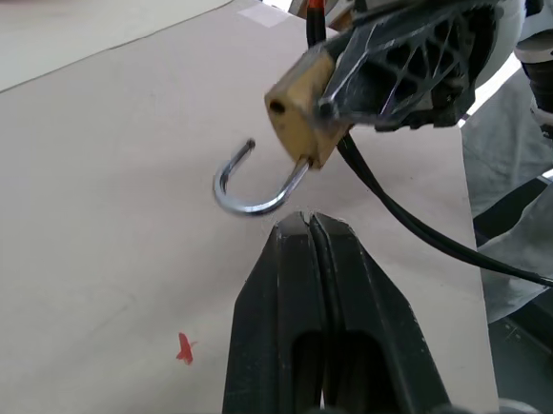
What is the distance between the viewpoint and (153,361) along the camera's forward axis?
6.39 inches

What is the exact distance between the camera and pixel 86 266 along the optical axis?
18.5 cm

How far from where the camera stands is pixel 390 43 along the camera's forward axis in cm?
9.5

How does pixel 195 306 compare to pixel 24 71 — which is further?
pixel 24 71

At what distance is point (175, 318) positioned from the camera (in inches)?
7.09

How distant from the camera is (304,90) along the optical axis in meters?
0.089

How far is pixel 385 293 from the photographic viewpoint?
67mm

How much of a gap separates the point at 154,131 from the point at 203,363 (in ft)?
0.582

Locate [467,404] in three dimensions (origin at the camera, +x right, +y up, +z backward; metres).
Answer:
(0.098, -0.102, -0.191)

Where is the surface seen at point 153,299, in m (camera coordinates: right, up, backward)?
(-0.060, -0.045, -0.183)

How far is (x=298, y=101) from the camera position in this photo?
0.087m

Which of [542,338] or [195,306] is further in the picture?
[542,338]

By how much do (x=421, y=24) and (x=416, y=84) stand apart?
1.7 cm

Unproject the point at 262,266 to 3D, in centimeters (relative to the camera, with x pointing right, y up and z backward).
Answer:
(-0.3, -1.2, -7.5)

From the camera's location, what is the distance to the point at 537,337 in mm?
944

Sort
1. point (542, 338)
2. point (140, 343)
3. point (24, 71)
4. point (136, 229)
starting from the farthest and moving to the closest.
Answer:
point (542, 338) > point (24, 71) > point (136, 229) > point (140, 343)

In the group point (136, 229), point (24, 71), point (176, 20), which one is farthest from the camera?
point (176, 20)

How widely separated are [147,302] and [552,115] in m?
0.292

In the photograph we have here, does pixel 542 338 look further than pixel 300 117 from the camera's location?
Yes

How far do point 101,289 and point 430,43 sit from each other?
170 millimetres

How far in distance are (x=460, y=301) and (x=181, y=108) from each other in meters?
0.253

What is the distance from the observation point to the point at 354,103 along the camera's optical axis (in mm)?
92

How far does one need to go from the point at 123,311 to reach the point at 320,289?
13.8 centimetres
